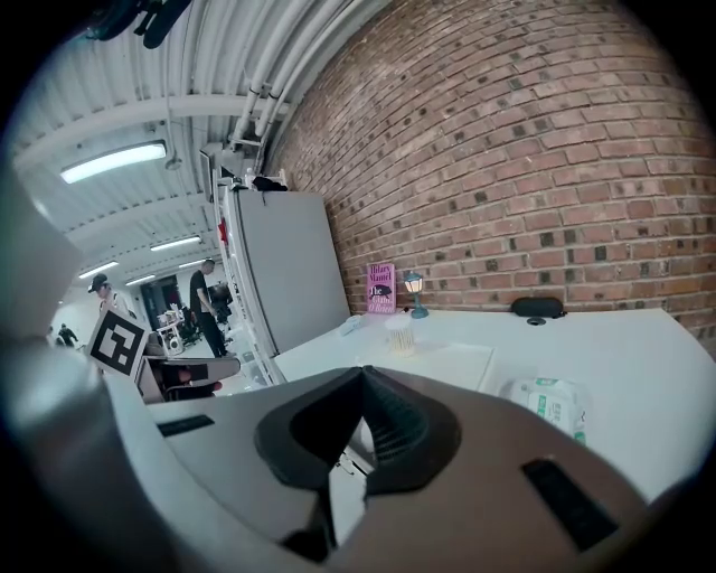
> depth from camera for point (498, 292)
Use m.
about 0.498 m
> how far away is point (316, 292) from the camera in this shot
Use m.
about 0.921 m
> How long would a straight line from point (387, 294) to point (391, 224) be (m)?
about 0.332 m
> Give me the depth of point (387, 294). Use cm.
about 79.2 cm
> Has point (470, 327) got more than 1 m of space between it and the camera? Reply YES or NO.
NO
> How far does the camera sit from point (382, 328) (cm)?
about 64.9 cm
